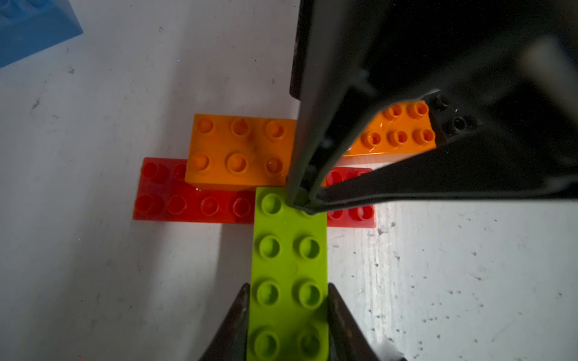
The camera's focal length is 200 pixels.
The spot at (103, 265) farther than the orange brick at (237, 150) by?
2.3 cm
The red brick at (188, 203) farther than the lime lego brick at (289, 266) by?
2.2 cm
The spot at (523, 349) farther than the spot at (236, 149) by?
2.7 cm
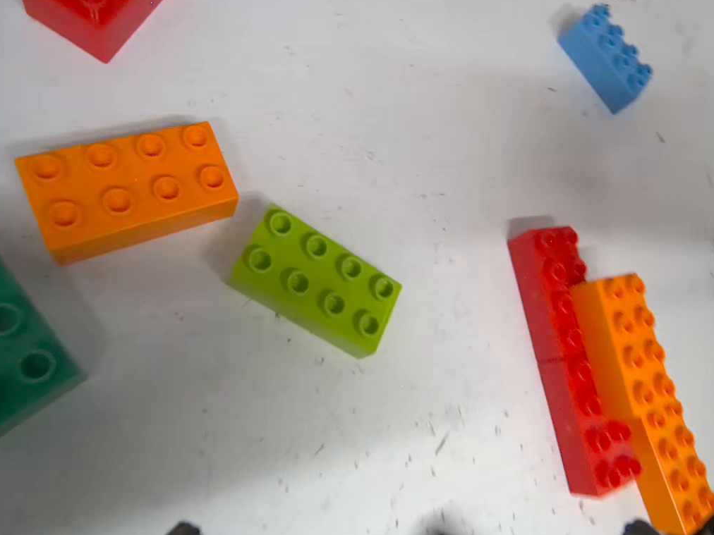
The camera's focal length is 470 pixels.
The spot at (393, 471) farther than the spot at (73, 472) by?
3.6 cm
